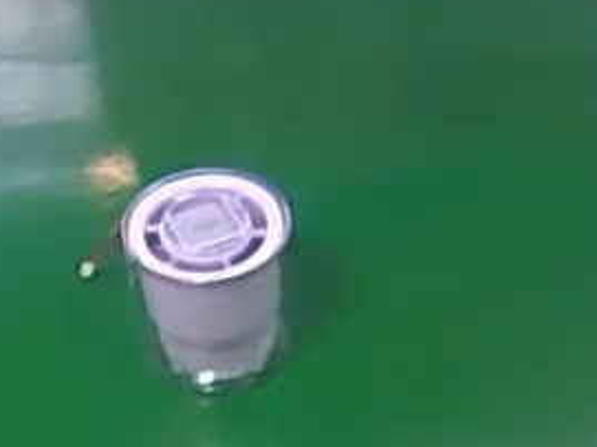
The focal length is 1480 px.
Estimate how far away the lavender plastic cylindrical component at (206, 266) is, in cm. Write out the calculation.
Endpoints: (205, 169), (205, 388)
Actual size: about 7.9 cm
Size in pixels = 388 - 169 = 219 px
Distance = focal length * actual size / size in pixels = 1480 * 7.9 / 219 = 53.4 cm
